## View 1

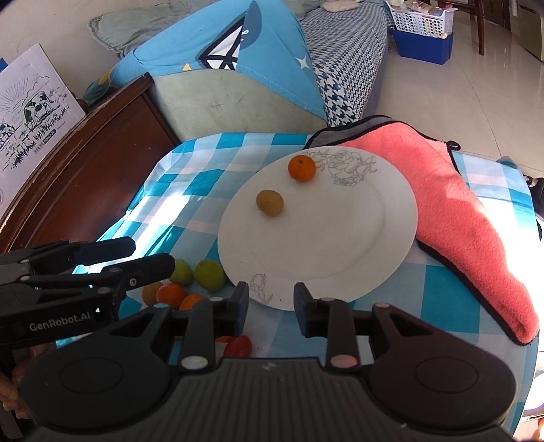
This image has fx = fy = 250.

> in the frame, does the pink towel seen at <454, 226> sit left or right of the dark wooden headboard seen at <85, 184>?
right
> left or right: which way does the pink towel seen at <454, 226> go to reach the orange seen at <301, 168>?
left
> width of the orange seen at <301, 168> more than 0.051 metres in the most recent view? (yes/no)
no
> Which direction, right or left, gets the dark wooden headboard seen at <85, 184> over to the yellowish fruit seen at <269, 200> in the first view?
right
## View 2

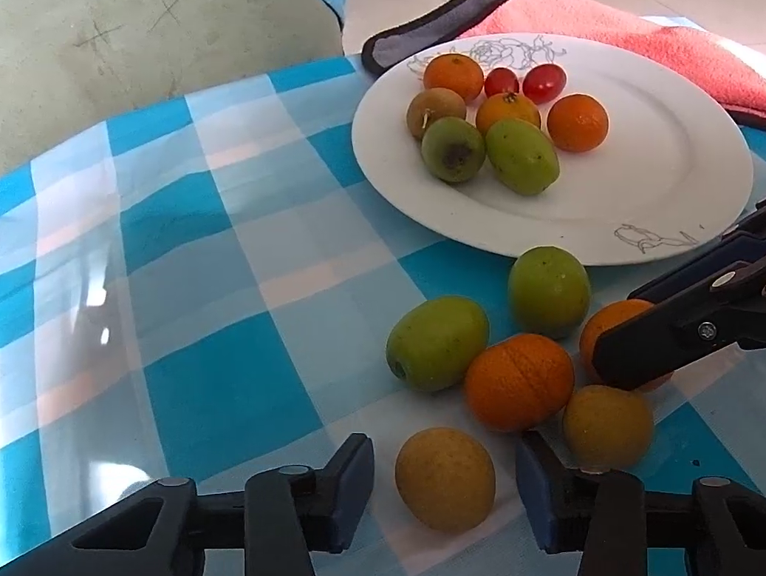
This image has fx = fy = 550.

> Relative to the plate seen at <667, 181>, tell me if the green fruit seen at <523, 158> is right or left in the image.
left
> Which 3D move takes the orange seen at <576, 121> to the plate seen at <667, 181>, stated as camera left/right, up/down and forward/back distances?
right by 0.045 metres, down by 0.027 metres, forward by 0.002 metres
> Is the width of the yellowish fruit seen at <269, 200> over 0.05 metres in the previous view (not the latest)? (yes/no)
no
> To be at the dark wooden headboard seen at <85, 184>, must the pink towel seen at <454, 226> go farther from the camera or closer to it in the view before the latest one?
farther
